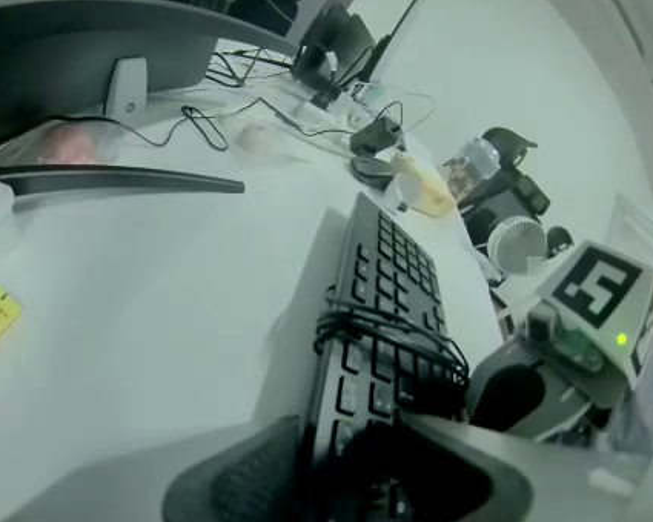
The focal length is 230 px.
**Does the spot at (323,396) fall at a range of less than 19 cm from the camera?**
Yes.

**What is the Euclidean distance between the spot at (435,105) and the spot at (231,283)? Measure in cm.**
About 197.3 cm, straight-line.

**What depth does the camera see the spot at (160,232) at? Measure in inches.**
The spot at (160,232) sits about 5.3 in away.

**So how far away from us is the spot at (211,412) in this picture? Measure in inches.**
I'd estimate 3.5 in.

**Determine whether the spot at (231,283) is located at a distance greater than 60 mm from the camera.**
Yes.

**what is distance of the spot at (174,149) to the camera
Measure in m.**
It's roughly 0.188 m from the lens.

